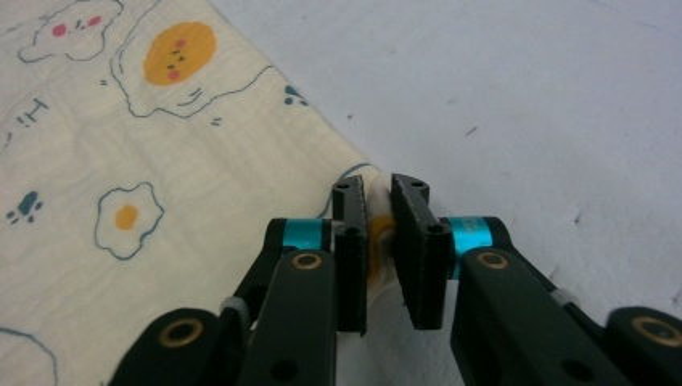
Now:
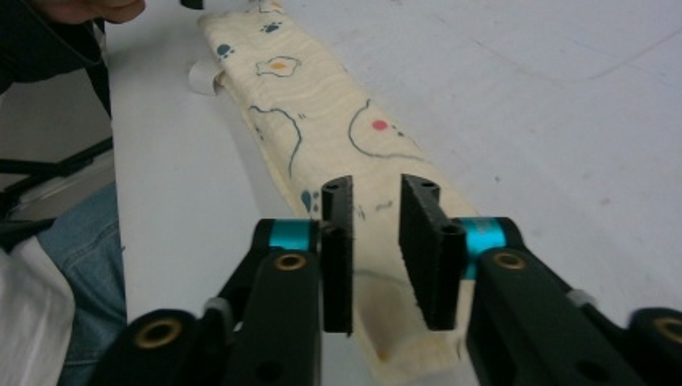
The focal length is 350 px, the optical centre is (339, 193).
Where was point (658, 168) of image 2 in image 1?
[531, 82]
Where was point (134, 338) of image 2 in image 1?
on the gripper
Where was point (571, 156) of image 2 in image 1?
[436, 78]
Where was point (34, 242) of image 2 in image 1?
out of view
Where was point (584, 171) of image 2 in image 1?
[450, 95]
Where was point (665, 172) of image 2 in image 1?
[537, 88]
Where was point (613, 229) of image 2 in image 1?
[480, 164]
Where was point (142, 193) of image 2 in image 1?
out of view
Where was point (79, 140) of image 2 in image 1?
out of view
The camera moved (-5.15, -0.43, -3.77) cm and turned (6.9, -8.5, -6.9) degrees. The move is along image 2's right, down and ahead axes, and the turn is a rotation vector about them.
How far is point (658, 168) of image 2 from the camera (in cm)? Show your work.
Match in image 1: (531, 82)
Lens distortion: small
Corrected for the turn = (531, 82) rotated by (-6.9, 8.5, 6.9) degrees = (609, 147)
Shift in x = 609 - 658 = -49 px
Pixels from centre = 609 - 339 = 270 px
Depth = (focal length * move right - pixels from centre * move ahead) / shift = (350 * (-5.15) - 270 * (-3.77)) / (-49) = (-1802.5 - (-1017.9)) / (-49) = -784.6 / (-49) = 16.0 cm
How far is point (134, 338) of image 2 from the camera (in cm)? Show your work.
Match in image 1: it moves with the camera, so can't triangulate
Estimated depth: about 5.2 cm
